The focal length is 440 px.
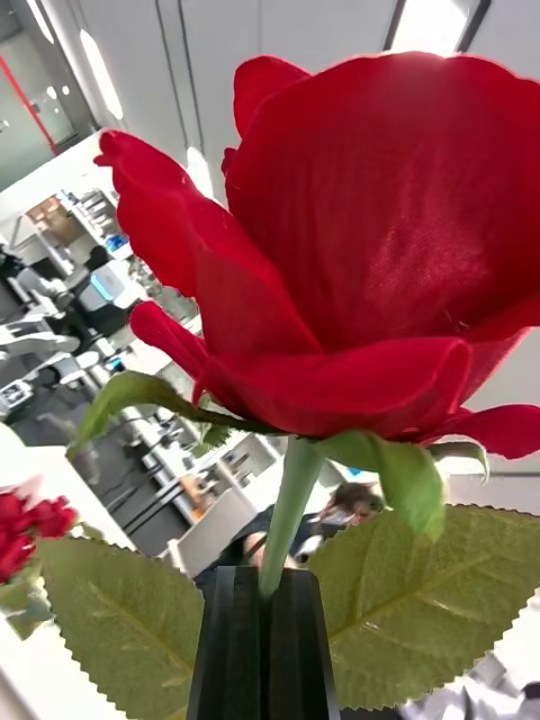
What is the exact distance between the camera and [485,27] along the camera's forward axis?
1732 mm

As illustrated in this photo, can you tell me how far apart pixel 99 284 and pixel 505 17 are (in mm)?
1990

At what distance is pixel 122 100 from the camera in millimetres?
5668

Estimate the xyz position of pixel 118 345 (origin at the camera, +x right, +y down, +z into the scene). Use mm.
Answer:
(-724, -70, 2146)

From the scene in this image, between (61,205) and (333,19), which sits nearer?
(333,19)

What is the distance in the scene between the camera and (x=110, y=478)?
378.0 centimetres

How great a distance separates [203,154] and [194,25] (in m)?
1.639

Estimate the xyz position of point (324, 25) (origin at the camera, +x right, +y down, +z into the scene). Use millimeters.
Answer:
(317, -1868, 2428)

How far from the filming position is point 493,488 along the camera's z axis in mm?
4569

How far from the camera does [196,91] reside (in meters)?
4.086

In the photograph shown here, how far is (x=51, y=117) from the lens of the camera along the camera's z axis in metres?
6.453

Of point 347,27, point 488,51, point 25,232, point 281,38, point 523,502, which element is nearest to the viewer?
point 488,51

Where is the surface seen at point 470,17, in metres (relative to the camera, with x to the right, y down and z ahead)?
(0.825, -1.395, 1.773)

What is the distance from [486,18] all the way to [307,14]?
1160 mm

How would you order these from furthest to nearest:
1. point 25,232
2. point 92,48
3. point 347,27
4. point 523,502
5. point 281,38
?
point 25,232, point 92,48, point 523,502, point 281,38, point 347,27

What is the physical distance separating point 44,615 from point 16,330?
167.2 centimetres

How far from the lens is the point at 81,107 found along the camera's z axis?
6.674m

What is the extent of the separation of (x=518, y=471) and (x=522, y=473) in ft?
0.188

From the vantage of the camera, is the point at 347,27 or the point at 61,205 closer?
the point at 347,27

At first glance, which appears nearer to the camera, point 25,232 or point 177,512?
point 177,512

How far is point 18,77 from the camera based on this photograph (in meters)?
5.859

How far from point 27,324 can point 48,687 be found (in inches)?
70.17

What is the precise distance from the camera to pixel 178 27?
354.9cm
